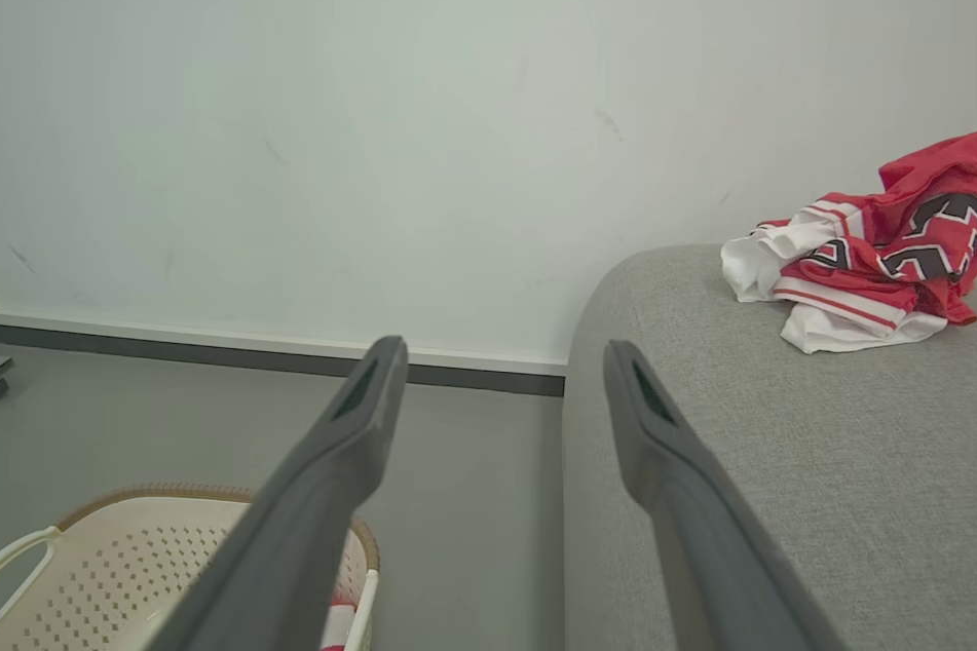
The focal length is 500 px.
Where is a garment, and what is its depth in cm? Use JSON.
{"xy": [875, 257], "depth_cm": 32.4}
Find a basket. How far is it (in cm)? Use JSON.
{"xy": [130, 546], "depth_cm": 46.7}
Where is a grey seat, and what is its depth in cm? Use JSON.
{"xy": [948, 462], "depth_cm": 24.4}
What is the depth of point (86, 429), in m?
0.711
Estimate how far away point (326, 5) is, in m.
0.556
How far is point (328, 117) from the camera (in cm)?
62.1
